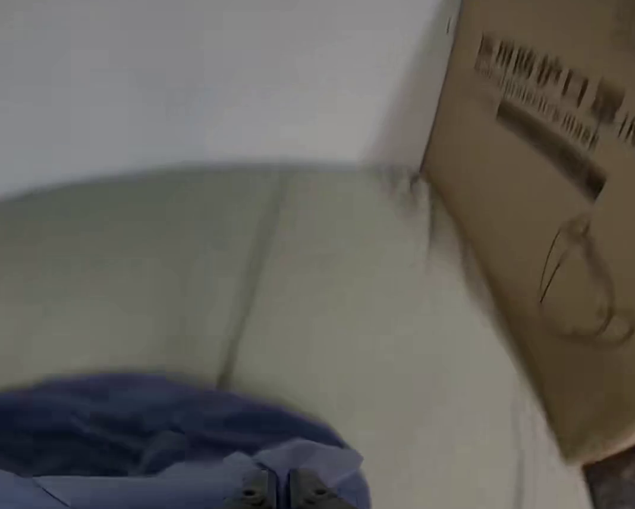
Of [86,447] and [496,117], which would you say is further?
[496,117]

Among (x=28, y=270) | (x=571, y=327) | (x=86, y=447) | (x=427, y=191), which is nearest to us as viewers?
(x=86, y=447)

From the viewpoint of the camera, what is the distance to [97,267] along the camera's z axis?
376 mm

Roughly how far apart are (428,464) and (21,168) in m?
0.852

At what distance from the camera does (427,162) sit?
0.672 m

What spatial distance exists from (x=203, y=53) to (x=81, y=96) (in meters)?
0.232

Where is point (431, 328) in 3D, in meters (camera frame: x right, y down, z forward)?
(0.128, 0.077, 0.358)

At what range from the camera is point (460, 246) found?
488 mm

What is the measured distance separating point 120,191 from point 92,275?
21.8 cm

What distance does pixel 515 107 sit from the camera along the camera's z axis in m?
0.400

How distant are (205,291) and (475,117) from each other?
486 mm

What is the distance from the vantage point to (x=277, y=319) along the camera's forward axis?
1.117 ft

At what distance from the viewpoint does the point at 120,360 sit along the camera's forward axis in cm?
27.9

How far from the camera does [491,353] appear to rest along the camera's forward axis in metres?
0.341

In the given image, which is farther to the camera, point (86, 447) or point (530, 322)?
point (530, 322)

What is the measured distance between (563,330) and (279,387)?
12.42 inches

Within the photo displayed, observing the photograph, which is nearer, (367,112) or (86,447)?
(86,447)

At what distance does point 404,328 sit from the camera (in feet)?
1.155

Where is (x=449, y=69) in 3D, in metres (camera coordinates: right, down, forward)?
(0.245, -0.354, 0.556)

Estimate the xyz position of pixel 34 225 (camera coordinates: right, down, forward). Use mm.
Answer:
(-471, -80, 444)

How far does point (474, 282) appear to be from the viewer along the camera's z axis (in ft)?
1.410

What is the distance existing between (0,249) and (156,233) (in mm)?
296

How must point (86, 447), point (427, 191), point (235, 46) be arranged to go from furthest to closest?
point (427, 191) > point (235, 46) > point (86, 447)
